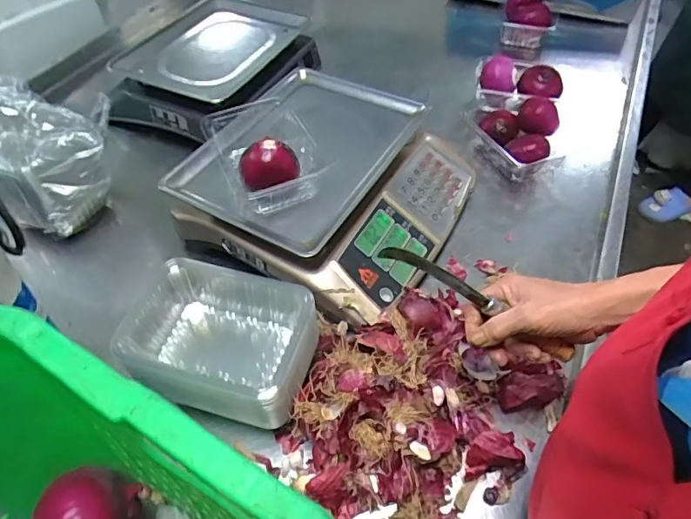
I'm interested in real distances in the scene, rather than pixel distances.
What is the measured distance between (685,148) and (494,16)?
47.95 inches

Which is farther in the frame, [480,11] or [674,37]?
[674,37]

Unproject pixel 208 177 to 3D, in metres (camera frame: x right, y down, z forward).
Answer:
(-0.178, -0.107, 0.634)

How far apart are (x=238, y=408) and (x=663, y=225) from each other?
1.857 meters

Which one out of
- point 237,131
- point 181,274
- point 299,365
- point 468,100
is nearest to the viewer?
point 299,365

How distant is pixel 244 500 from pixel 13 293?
1.137 ft

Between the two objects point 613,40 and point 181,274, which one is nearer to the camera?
point 181,274

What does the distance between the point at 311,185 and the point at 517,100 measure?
49.9cm

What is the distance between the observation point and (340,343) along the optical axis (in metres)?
0.579

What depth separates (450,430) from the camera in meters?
0.509

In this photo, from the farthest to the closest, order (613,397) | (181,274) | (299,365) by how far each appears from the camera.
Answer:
(181,274) > (299,365) > (613,397)

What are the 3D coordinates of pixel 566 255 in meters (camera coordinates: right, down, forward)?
(0.318, -0.006, 0.704)

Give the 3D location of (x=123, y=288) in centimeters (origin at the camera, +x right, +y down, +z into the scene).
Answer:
(-34.1, 4.5, 74.9)

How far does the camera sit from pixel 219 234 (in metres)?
0.643

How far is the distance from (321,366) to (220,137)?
0.343m

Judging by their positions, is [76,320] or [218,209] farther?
[76,320]

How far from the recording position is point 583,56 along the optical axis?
1100 mm

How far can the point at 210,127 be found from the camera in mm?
640

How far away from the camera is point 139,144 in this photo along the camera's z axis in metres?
0.849

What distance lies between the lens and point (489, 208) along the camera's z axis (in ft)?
2.572

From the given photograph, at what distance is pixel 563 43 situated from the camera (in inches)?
42.54

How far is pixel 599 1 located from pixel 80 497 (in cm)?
131.7

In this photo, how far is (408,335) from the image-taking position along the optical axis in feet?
1.934
